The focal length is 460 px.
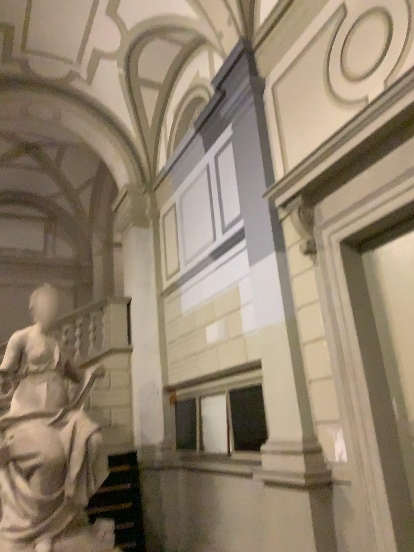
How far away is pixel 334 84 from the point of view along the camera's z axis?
4324 mm

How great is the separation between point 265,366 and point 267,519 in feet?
4.89

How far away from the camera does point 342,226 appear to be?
416cm

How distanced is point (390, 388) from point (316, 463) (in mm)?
989

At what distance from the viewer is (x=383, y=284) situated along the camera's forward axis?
403cm

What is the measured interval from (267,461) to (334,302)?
5.60ft

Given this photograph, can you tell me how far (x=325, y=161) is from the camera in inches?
161

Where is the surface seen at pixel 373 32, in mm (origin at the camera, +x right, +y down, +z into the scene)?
(1438, -2049, 3969)

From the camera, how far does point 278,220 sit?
4945 mm

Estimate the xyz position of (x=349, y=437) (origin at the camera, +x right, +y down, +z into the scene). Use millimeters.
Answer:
(1207, 1412, 3883)

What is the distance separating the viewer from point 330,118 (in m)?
4.32

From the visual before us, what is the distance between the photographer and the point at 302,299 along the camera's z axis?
4578 millimetres

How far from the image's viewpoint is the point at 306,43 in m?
4.90

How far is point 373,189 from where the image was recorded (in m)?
3.85

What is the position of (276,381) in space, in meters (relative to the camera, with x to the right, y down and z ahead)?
(0.71, 1.13, 4.68)

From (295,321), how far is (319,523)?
5.93 feet
